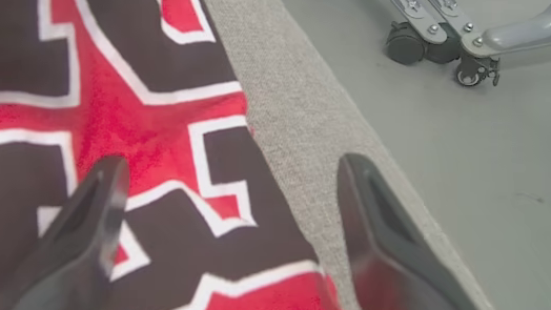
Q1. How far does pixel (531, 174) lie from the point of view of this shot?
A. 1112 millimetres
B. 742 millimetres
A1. B.

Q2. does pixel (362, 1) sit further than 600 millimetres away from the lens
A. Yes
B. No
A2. A.

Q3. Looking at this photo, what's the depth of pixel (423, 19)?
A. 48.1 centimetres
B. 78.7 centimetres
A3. B.

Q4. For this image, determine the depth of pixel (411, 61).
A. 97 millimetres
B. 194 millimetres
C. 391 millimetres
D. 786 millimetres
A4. D.

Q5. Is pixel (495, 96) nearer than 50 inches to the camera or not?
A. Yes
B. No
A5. A.

